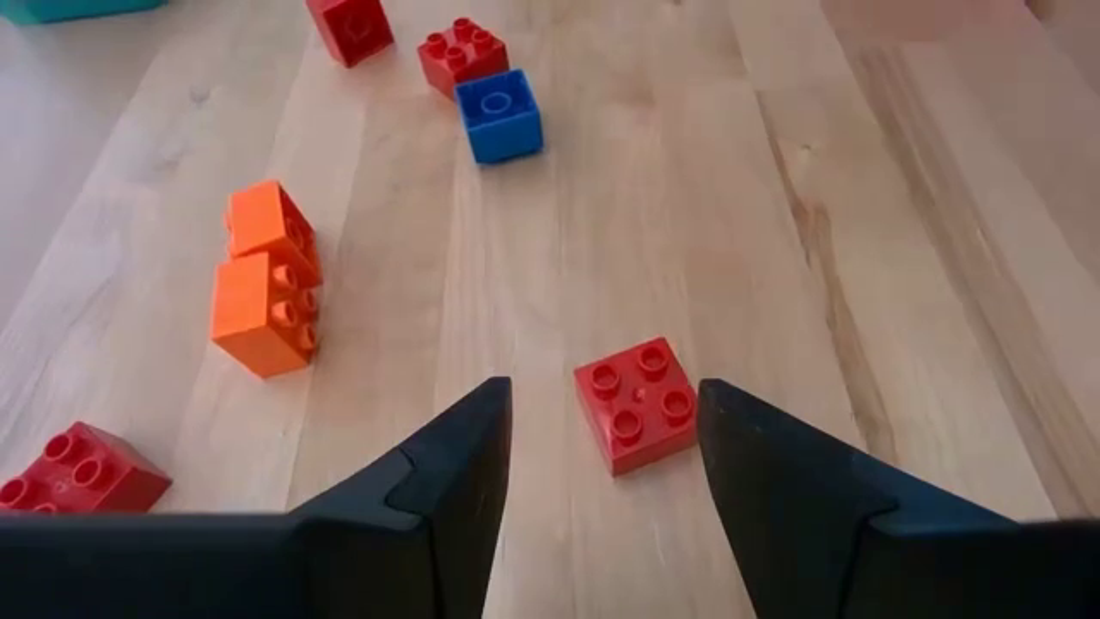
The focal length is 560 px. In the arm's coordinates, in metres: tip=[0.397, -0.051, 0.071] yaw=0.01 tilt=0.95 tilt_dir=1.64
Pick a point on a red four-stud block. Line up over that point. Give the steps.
Red four-stud block: pixel (636, 404)
Going straight down, the gripper lands at: (607, 512)
Error right in the picture ≈ 0.010 m
Error up in the picture ≈ 0.027 m
Picture right, in the arm's axes = (cos(yaw), sin(yaw)) = (cos(0.01), sin(0.01)) = (1.000, 0.010)
Picture up, in the arm's axes = (-sin(yaw), cos(yaw)) = (-0.010, 1.000)
Move = error right * picture right + error up * picture up = 0.010 * (1.000, 0.010) + 0.027 * (-0.010, 1.000) = (0.010, 0.027) m
New position = tip + move = (0.397, -0.051) + (0.010, 0.027) = (0.407, -0.024) m
Length of the move = sqrt(0.010^2 + 0.027^2) = 0.029 m
Lined up already (within 0.02 m)? 0.029 >= 0.02, so no
